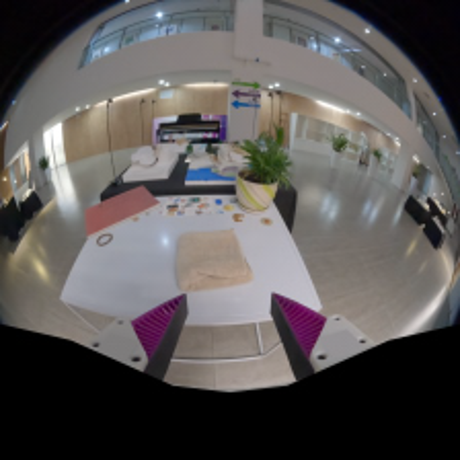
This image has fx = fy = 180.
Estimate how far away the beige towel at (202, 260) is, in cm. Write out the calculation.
True span ≈ 19.9 cm
Opposite edges: (176, 262), (244, 258)
Span in pixels = sqrt((244 - 176)^2 + (262 - 258)^2) = 68 px
Depth = focal length * true span / span in pixels = 180 * 19.9 / 68 = 52.7 cm
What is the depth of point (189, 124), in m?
3.28
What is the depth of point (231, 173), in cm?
102.8
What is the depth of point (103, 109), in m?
3.78
